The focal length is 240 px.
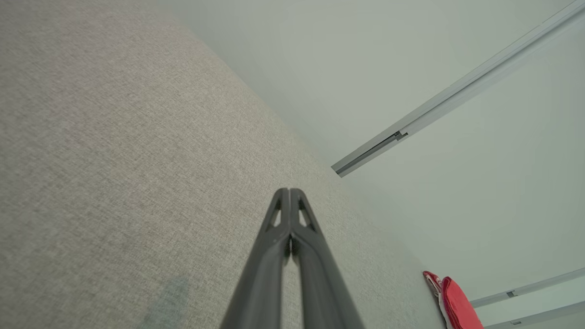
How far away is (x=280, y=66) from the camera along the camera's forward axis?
24.69 inches

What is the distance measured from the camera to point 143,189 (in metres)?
0.165

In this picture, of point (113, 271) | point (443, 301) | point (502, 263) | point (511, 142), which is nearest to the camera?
point (113, 271)

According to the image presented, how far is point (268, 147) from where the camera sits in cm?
31.9

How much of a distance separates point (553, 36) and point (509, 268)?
33.98 inches

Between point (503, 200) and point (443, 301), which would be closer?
point (443, 301)

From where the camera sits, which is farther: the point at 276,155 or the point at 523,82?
the point at 523,82

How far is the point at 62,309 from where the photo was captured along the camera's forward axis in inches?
4.23

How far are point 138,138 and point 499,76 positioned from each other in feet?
2.547

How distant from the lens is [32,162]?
0.416 ft

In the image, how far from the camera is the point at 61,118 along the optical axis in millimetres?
150

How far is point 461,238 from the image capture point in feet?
2.883

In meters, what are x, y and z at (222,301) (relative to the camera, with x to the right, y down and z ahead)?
(-0.048, 0.094, 0.163)

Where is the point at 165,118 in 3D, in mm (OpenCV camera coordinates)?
(-115, -41, 215)

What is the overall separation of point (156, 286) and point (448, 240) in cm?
103.1

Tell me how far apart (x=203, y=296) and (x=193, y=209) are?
0.062 metres

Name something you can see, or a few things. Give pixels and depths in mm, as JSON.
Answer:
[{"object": "red garment", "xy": [457, 305], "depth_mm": 461}]

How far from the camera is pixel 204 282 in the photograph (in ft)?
0.529
